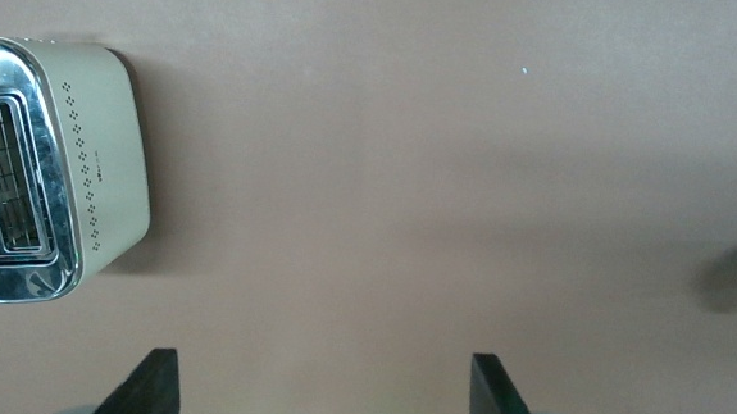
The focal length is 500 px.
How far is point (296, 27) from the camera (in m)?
0.580
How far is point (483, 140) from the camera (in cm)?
60.5
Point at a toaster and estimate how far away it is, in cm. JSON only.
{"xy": [40, 110], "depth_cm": 43.6}
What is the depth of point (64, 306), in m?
0.677
